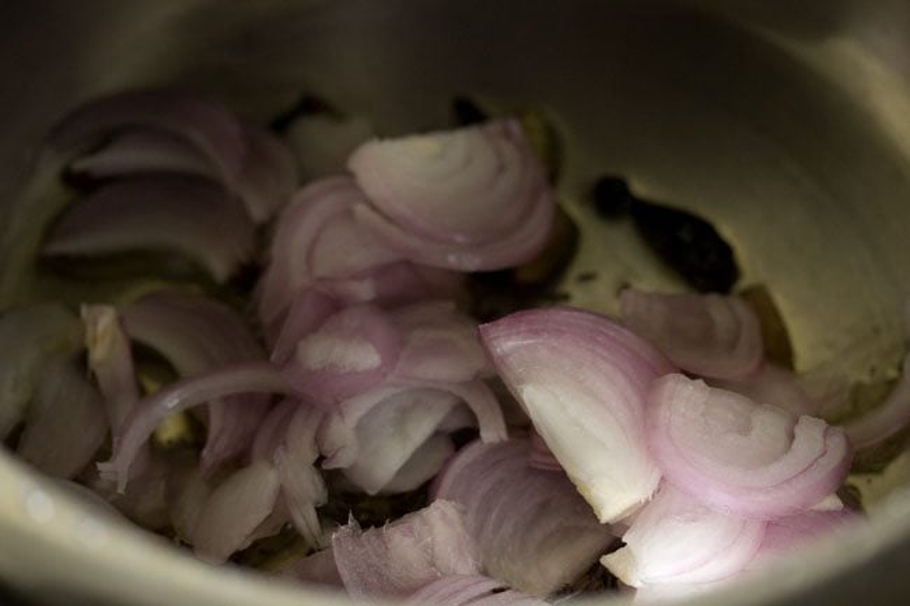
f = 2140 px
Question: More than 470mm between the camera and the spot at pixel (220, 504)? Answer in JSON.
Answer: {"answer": false}

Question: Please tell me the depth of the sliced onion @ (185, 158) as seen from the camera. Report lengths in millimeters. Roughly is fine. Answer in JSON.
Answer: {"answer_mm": 363}

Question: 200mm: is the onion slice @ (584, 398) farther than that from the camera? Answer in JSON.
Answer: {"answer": true}

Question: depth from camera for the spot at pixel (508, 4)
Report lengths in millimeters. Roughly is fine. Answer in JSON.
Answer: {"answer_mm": 373}

